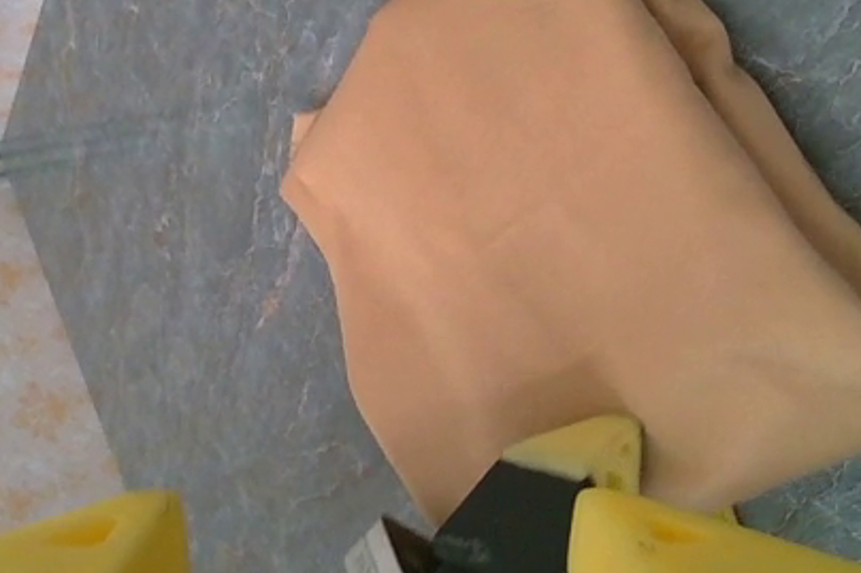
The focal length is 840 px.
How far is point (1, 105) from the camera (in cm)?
78.3
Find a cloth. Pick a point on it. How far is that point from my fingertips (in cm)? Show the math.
Where the fingertips would meet: pixel (378, 527), depth ~ 9.3 cm
Cloth: pixel (567, 216), depth ~ 24.7 cm
Ahead = object depth - fingertip depth = 24.7 - 9.3 = 15.4 cm
Right of the fingertips ~ 5.7 cm
Down from the fingertips ~ -3.5 cm
Total distance = sqrt(ahead**2 + right**2 + down**2) = sqrt(15.4**2 + 5.7**2 + (-3.5)**2) = 16.8 cm
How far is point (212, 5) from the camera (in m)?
0.443
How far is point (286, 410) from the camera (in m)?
0.479
